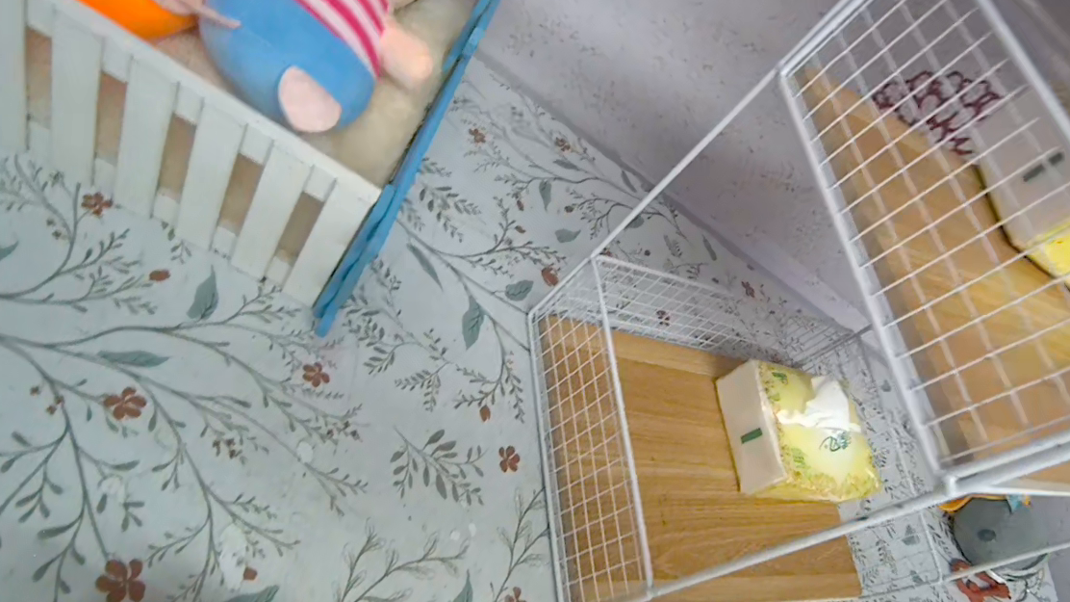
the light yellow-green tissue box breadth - 10.5 centimetres
